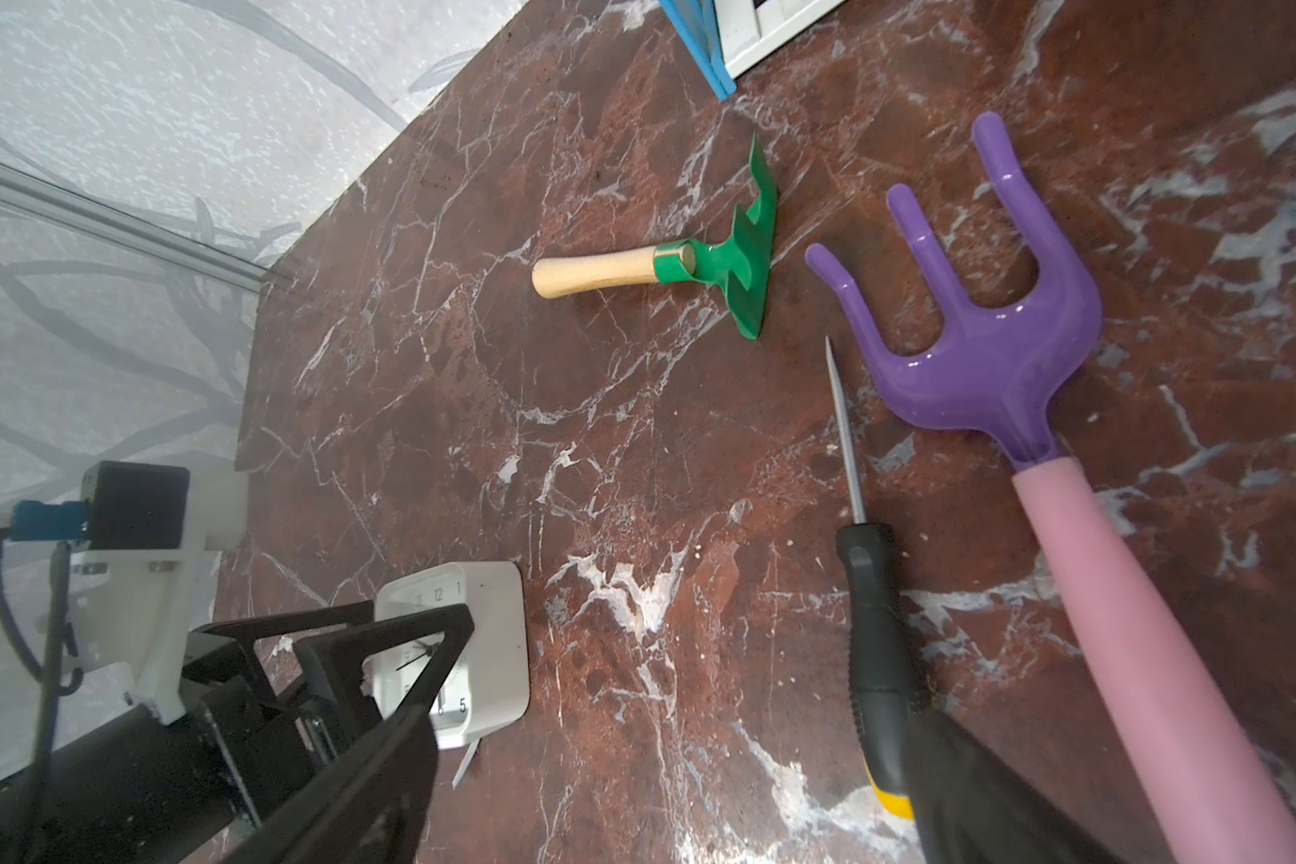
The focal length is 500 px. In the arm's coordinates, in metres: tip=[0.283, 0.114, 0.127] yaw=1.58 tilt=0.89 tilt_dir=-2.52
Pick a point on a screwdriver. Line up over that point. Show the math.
Screwdriver: pixel (889, 693)
Where the gripper would land: (851, 649)
Offset right in the picture ~ 0.018 m
Offset up in the picture ~ -0.008 m
Picture right, in the arm's axes = (cos(yaw), sin(yaw)) = (cos(1.58), sin(1.58)) = (-0.009, 1.000)
Picture up, in the arm's axes = (-sin(yaw), cos(yaw)) = (-1.000, -0.009)
Move = offset right * picture right + offset up * picture up = 0.018 * (-0.009, 1.000) + (-0.008) * (-1.000, -0.009) = (0.008, 0.018) m
New position = tip + move = (0.283, 0.114) + (0.008, 0.018) = (0.291, 0.132) m
Length of the move = sqrt(0.008**2 + 0.018**2) = 0.01970 m
Lined up before moving (within 0.02 m)? 0.01970 < 0.02, so yes
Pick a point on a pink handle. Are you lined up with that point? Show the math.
Pink handle: pixel (1224, 816)
Where the gripper would land: (851, 649)
Offset right in the picture ~ 0.090 m
Offset up in the picture ~ -0.024 m
Picture right, in the arm's axes = (cos(yaw), sin(yaw)) = (cos(1.58), sin(1.58)) = (-0.009, 1.000)
Picture up, in the arm's axes = (-sin(yaw), cos(yaw)) = (-1.000, -0.009)
Move = offset right * picture right + offset up * picture up = 0.090 * (-0.009, 1.000) + (-0.024) * (-1.000, -0.009) = (0.023, 0.090) m
New position = tip + move = (0.283, 0.114) + (0.023, 0.090) = (0.306, 0.204) m
Length of the move = sqrt(0.023**2 + 0.090**2) = 0.093 m
Lined up (within 0.02 m)? 0.093 >= 0.02, so no
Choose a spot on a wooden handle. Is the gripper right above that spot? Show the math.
Wooden handle: pixel (589, 271)
Where the gripper would land: (851, 649)
Offset right in the picture ~ -0.123 m
Offset up in the picture ~ 0.180 m
Picture right, in the arm's axes = (cos(yaw), sin(yaw)) = (cos(1.58), sin(1.58)) = (-0.009, 1.000)
Picture up, in the arm's axes = (-sin(yaw), cos(yaw)) = (-1.000, -0.009)
Move = offset right * picture right + offset up * picture up = -0.123 * (-0.009, 1.000) + 0.180 * (-1.000, -0.009) = (-0.179, -0.125) m
New position = tip + move = (0.283, 0.114) + (-0.179, -0.125) = (0.104, -0.011) m
Length of the move = sqrt((-0.179)**2 + (-0.125)**2) = 0.218 m
Lined up (within 0.02 m)? 0.218 >= 0.02, so no
